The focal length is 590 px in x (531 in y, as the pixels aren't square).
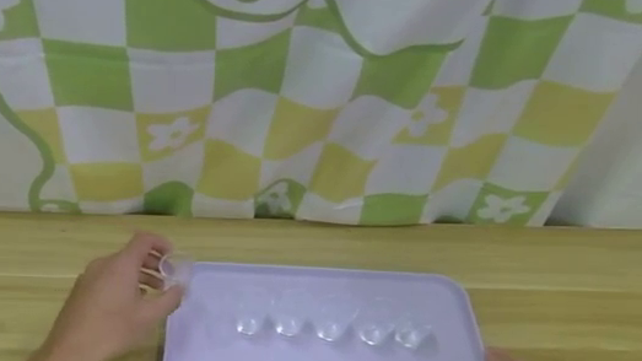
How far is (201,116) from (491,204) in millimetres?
356

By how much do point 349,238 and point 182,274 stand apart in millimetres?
221

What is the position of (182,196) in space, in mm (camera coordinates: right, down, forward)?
(-160, 19, 677)

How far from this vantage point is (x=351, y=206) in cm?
66.6

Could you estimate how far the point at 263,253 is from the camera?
0.638m

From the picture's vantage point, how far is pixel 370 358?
55.9 centimetres

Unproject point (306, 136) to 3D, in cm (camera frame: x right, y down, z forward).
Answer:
(-1.5, -4.6, 59.8)

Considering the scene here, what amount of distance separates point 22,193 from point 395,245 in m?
0.417

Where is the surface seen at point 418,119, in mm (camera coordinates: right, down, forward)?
(90, -62, 607)

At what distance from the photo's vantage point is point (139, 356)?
526 mm

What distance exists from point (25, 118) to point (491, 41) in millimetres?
418

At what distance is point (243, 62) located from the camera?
0.537 meters

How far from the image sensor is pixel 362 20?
0.502 m

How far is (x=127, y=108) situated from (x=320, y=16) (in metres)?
0.185

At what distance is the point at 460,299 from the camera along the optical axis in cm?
61.6

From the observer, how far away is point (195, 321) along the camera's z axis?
546mm

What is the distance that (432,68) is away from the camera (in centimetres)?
53.6

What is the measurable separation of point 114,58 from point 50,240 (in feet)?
0.821
